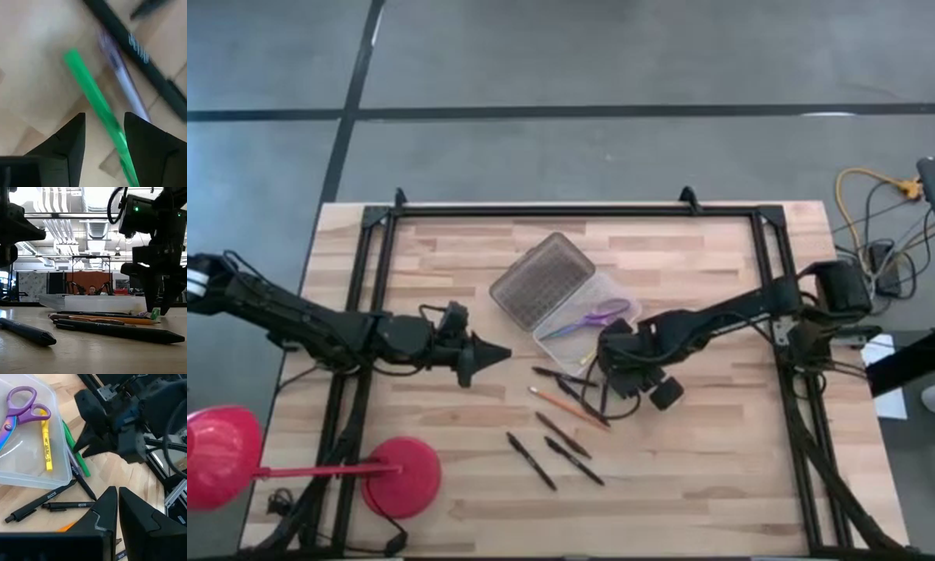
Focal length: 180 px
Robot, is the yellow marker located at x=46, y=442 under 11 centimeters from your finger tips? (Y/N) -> N.
